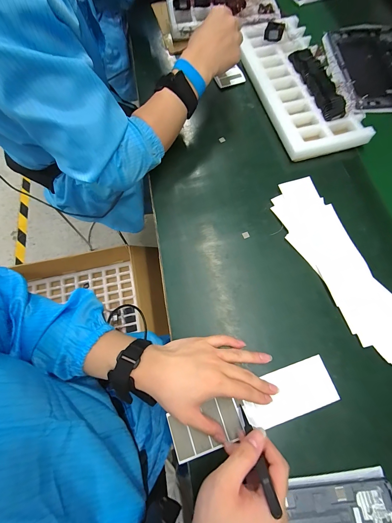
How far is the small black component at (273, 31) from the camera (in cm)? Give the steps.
Edges: (277, 22), (270, 42)
Physical span ≈ 4.5 cm
Span in pixels = √((277 − 270)² + (42 − 22)²) = 21 px
Focal length ≈ 240 px
Distance = focal length × physical span ÷ span in pixels = 240 × 4.5 ÷ 21 = 51.4 cm
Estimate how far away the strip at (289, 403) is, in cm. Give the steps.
Edges: (172, 440), (330, 377)
Physical span ≈ 22.2 cm
Span in pixels = √((330 − 172)² + (440 − 377)²) = 170 px
Distance = focal length × physical span ÷ span in pixels = 240 × 22.2 ÷ 170 = 31.3 cm
